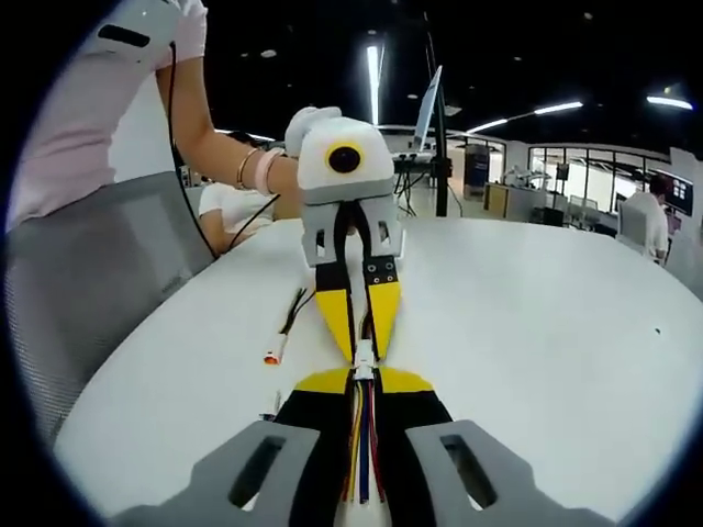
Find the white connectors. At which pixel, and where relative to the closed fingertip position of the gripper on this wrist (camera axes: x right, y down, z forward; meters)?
(363, 357), offset (-0.009, -0.003, 0.001)

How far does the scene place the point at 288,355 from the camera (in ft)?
0.480

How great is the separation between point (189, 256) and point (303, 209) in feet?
0.694

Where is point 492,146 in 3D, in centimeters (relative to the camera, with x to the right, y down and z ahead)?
(356.9, -323.8, 480.7)

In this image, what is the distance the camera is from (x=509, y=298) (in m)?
0.201

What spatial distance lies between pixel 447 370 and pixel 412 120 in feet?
20.273

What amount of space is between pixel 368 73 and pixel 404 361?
13.629 feet

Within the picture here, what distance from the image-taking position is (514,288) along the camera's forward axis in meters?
0.219

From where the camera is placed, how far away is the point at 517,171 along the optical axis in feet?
12.967

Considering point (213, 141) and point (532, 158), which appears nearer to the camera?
point (213, 141)

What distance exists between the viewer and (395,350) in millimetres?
150

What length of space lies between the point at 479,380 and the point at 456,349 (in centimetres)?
3.1

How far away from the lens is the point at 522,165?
184.51 inches

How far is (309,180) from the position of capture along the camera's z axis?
0.166 m

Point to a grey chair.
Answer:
(99,286)

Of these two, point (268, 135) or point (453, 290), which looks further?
point (268, 135)

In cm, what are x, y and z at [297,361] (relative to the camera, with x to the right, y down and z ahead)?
(-4.0, 6.2, 14.1)

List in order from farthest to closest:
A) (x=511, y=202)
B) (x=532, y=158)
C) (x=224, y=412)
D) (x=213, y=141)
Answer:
(x=532, y=158) → (x=511, y=202) → (x=213, y=141) → (x=224, y=412)

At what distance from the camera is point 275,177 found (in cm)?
23.6
